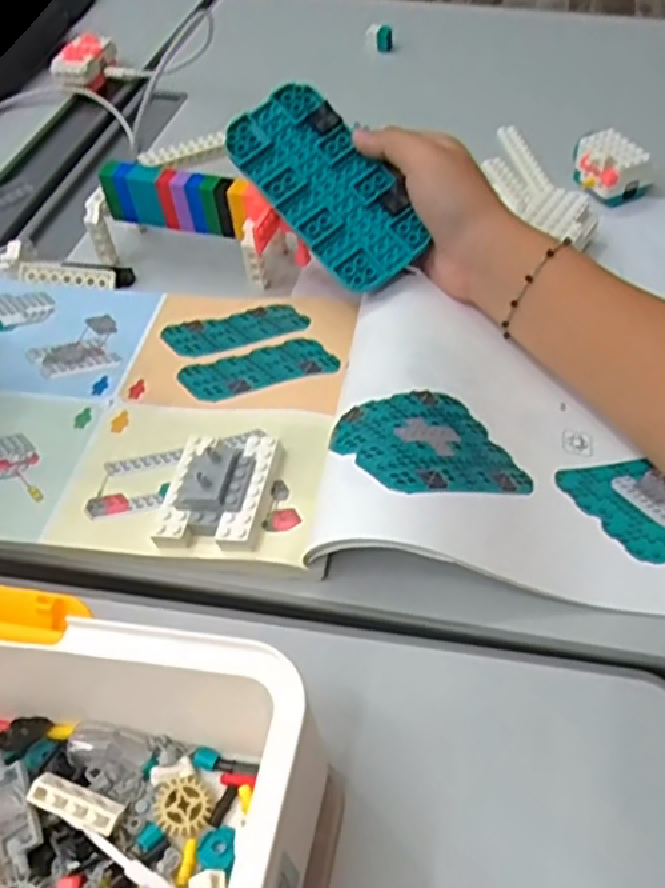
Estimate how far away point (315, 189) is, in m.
0.419
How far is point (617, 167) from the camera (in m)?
0.520
